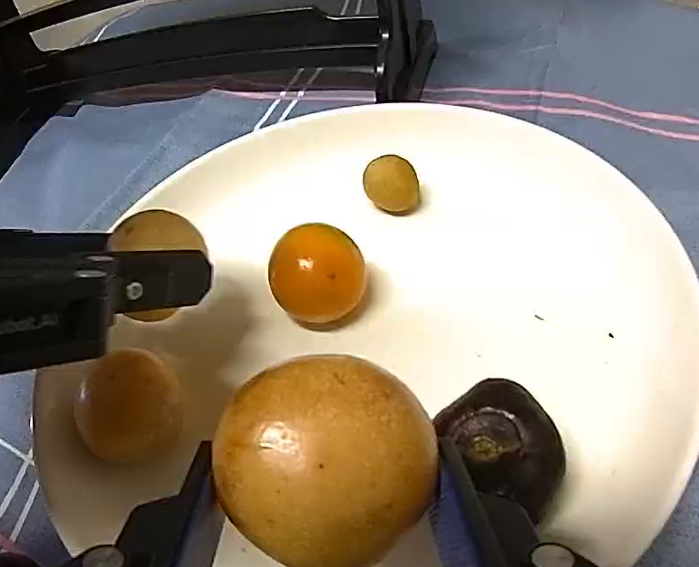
### depth of the spot at pixel (299, 550)
Around 93 mm.

### How far away from the viewer does the spot at pixel (360, 537) sit?
Around 93 mm.

### need distance the spot at pixel (299, 550) to the spot at pixel (230, 226)
Around 196 mm.

### What depth would a depth sensor at the camera report for the spot at pixel (233, 224)?
Around 268 mm.

### Which of the spot at pixel (230, 226) and the spot at pixel (673, 195) is at the greater distance from the camera?
The spot at pixel (230, 226).

### Find the depth of the spot at pixel (179, 183).
Around 266 mm.

### Say the depth of the spot at pixel (206, 119).
Around 361 mm.

